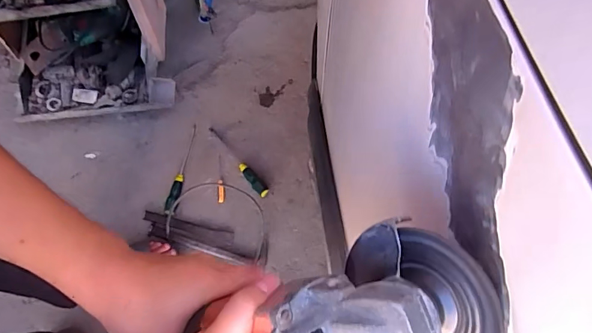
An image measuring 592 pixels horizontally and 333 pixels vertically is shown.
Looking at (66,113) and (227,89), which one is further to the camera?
(227,89)

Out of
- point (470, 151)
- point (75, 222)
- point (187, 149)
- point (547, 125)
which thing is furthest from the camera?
point (187, 149)

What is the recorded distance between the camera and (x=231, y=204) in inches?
44.33

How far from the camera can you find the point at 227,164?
46.35 inches

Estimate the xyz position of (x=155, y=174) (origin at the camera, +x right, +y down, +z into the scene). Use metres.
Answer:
(-0.382, 0.022, 1.191)

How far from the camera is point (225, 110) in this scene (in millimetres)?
1205

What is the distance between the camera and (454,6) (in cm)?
28.4

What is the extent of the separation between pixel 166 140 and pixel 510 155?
1087mm

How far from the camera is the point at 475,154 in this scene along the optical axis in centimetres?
26.5

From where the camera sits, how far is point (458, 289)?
260 mm

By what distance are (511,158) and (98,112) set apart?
42.59 inches

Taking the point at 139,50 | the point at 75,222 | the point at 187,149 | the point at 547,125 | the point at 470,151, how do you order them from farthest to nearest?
the point at 187,149, the point at 139,50, the point at 75,222, the point at 470,151, the point at 547,125

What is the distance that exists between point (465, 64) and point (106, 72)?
1.03m

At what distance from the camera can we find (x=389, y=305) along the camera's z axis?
22.7 cm

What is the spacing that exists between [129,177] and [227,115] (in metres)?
0.31

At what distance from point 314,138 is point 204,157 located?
0.66m

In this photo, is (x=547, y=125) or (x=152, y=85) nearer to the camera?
(x=547, y=125)

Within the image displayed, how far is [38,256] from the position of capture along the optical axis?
33.5 centimetres

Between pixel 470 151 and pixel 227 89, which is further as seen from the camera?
pixel 227 89

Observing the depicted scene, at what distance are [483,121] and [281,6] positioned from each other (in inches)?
45.29

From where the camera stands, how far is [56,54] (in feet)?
3.58

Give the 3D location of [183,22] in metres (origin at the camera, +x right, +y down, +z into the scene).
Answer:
(-0.338, -0.431, 1.311)

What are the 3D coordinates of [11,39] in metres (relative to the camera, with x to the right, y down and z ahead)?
(-0.718, -0.319, 1.103)
